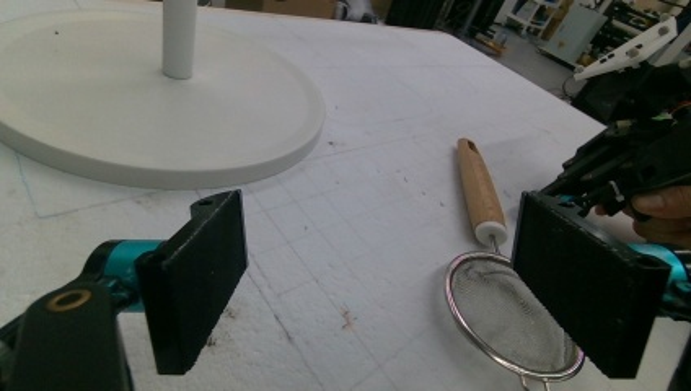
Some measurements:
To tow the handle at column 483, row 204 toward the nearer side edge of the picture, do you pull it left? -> no
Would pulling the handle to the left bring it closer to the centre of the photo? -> yes
